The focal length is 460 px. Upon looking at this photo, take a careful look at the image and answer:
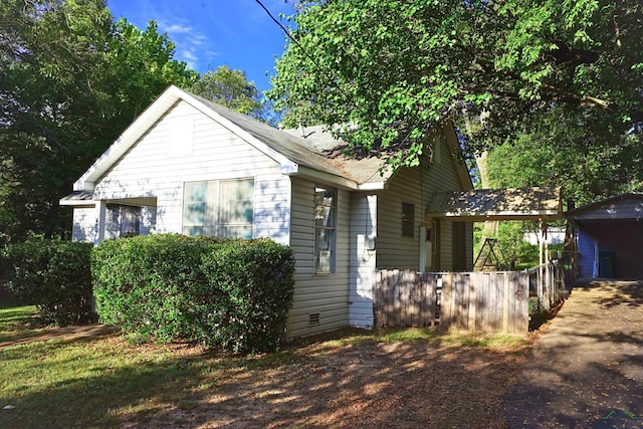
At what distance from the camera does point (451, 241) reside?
15.7 m

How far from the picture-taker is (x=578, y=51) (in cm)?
926

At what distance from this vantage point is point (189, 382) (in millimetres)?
6410

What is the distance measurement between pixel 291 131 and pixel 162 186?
622 cm

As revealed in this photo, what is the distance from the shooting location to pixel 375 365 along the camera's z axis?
7.30 metres

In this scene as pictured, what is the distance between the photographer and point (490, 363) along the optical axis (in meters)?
7.04

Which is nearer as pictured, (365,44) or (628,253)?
(365,44)

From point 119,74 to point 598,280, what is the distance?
21527 mm

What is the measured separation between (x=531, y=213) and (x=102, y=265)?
9.89 meters

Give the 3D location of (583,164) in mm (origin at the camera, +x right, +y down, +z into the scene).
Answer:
(11437, -2195, 19984)

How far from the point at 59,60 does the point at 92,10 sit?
166 cm

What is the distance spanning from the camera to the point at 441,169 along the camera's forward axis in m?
14.9

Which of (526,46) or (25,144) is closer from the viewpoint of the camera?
(526,46)

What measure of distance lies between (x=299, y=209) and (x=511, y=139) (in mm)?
6815

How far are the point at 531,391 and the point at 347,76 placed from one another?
7343 mm

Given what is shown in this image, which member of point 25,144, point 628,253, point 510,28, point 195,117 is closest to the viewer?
point 510,28

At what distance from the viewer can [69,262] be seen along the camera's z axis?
10.3m

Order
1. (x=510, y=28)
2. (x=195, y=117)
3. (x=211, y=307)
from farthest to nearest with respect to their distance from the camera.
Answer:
(x=195, y=117)
(x=510, y=28)
(x=211, y=307)

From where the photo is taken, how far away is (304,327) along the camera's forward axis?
9.38 metres

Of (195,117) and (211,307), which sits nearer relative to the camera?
(211,307)

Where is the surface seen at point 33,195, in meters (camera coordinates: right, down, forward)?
(-11.65, -0.77, 18.52)

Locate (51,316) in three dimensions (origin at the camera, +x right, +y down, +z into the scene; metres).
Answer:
(-6.22, 2.36, 10.55)

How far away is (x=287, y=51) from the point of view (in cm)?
1132
